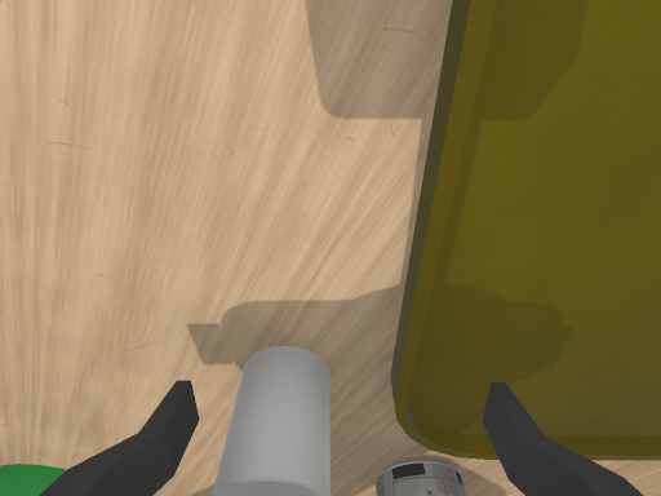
**Question:** With a tolerance of 30 mm, is the gripper pointed at the surface at (386, 425)? (Y/N)
**Answer:** N

**Question:** With a tolerance of 50 mm, is the gripper pointed at the surface at (225, 144)? (Y/N)
**Answer:** N

**Question:** left or right to line up w/ the cylinder at (279, 428)?
**Answer:** left

**Question:** The surface at (446, 478) sits on which side of the fingers, left or right?
**Answer:** right

**Question:** Would moving the gripper 20 mm in its pointing direction leave it still before the surface at (386, 425)? (Y/N)
**Answer:** Y

**Question:** Would the gripper still be short of the surface at (446, 478) after advancing 16 mm in the direction it points? (Y/N)
**Answer:** Y

